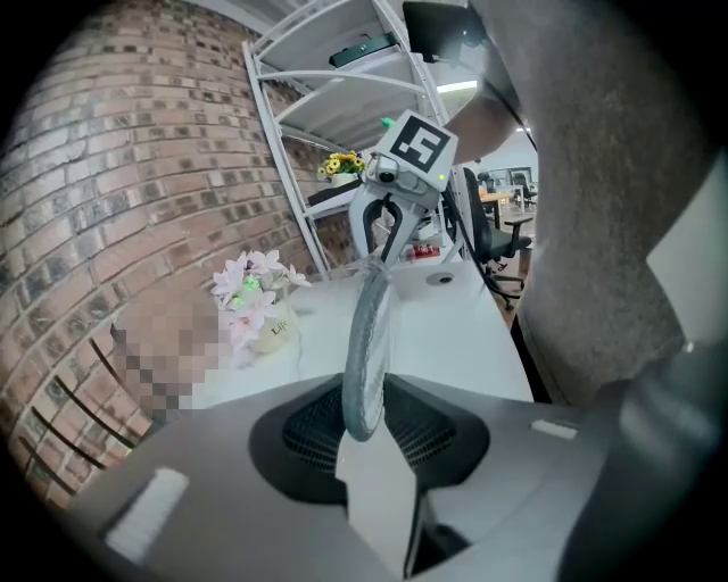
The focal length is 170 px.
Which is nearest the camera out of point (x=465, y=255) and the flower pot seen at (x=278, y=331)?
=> flower pot seen at (x=278, y=331)
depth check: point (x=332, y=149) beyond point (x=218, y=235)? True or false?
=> True
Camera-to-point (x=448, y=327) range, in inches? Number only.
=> 9.7
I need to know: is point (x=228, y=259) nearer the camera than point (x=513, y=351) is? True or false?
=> False
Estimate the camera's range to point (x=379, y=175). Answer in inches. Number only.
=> 7.1
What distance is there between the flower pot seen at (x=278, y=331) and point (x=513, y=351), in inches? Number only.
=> 15.7
